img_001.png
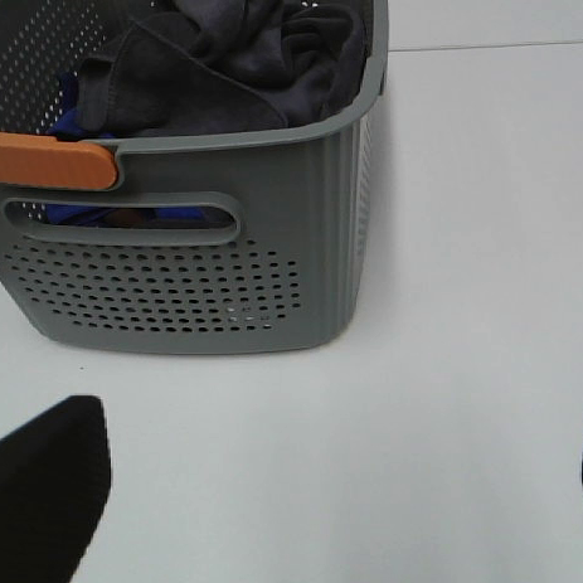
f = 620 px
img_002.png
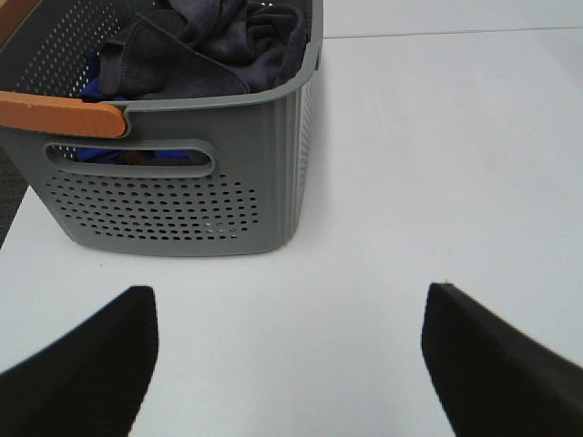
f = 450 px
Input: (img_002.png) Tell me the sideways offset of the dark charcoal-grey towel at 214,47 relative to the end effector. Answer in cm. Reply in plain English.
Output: The side-to-side move that centers the gripper on the dark charcoal-grey towel at 214,47 is 7.8 cm to the left.
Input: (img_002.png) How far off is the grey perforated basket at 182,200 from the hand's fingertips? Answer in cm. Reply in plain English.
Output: The grey perforated basket at 182,200 is located 25.6 cm from the end effector's fingertips.
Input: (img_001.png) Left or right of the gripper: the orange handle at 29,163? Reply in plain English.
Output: Compared with the jaws, the orange handle at 29,163 is off to the left.
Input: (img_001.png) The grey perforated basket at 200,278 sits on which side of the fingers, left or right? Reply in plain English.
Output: To center on the grey perforated basket at 200,278, the arm must translate left.
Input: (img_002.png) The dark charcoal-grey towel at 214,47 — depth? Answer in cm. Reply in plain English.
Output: The dark charcoal-grey towel at 214,47 is at a depth of 50.4 cm.
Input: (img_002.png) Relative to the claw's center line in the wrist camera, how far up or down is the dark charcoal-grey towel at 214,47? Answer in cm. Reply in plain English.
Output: In the wrist camera image, the vertical offset of the dark charcoal-grey towel at 214,47 from the gripper's pointing line is 5.2 cm up.
